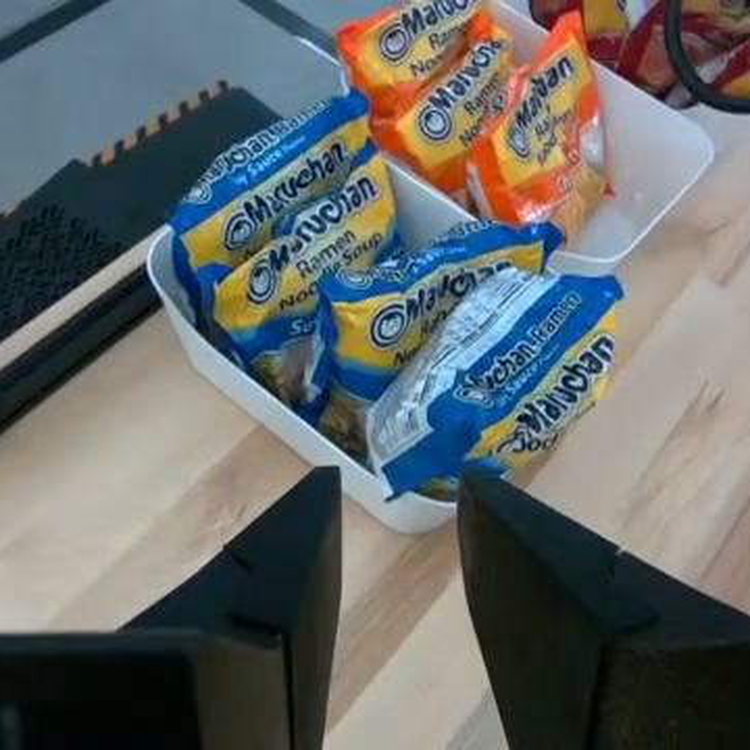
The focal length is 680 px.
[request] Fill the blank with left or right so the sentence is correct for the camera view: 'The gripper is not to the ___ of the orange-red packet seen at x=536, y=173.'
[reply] right
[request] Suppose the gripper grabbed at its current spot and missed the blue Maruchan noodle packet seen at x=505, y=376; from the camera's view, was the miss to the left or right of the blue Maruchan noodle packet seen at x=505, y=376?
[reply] left
